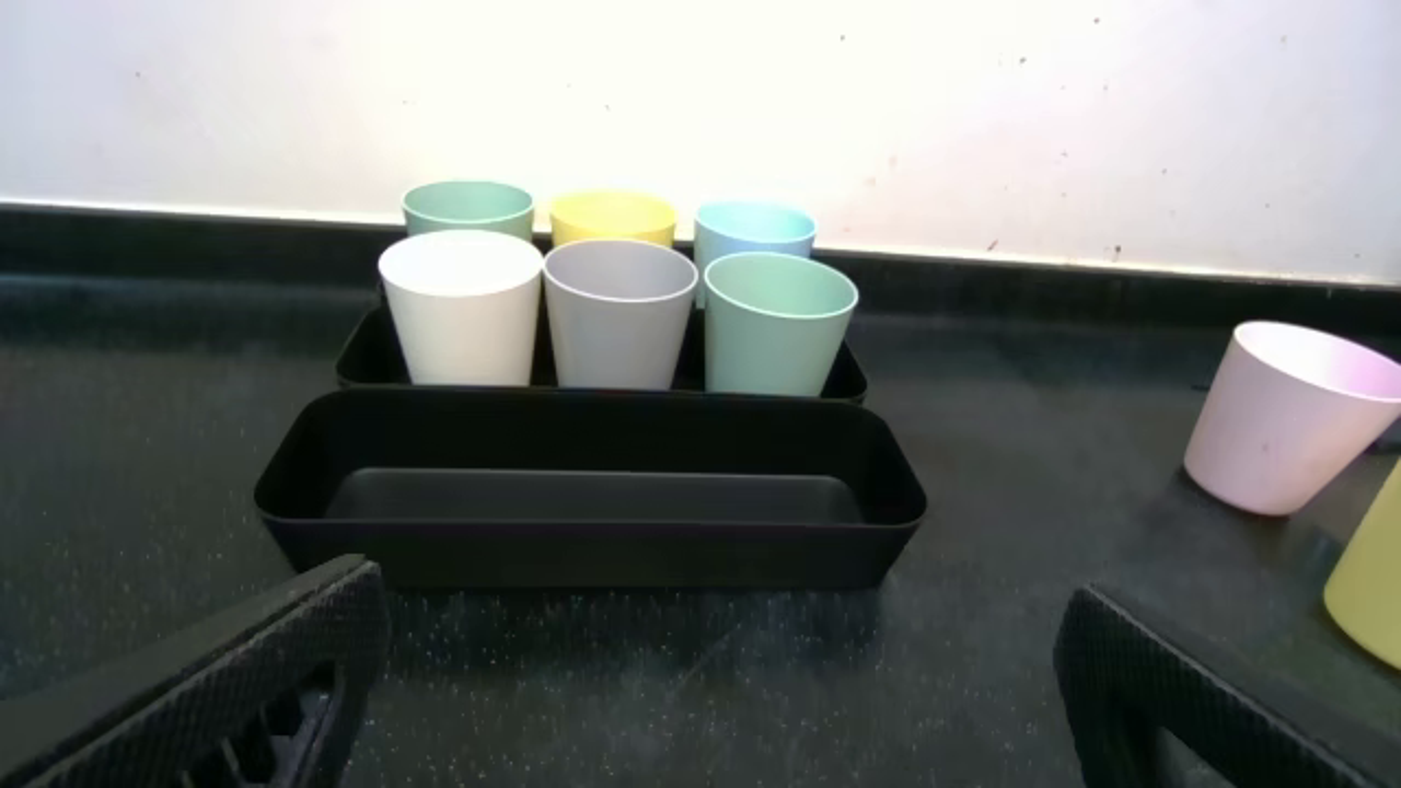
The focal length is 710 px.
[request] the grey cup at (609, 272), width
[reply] Approx. 2.6 in
